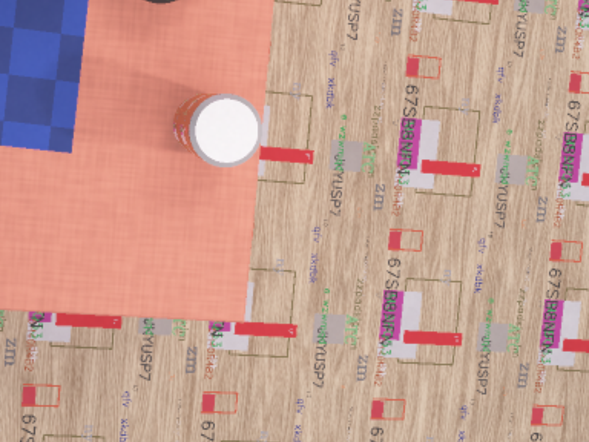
Checking: how far is the point at x=542, y=166 from my camera right now? No need to be exact.
roughly 151 cm
How distant is the can at pixel x=218, y=128 from the point at x=542, y=166? No need to be exact.
roughly 101 cm
camera to the can at pixel x=218, y=128 distance pls
No need to be exact.
roughly 61 cm
